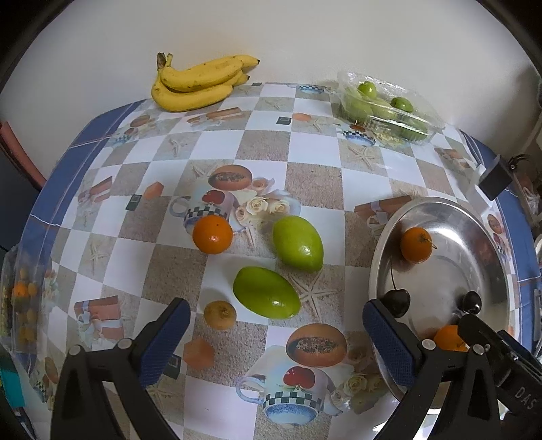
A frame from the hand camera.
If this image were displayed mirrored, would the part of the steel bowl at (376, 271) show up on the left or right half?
left
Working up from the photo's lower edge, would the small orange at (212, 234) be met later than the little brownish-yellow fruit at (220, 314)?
yes
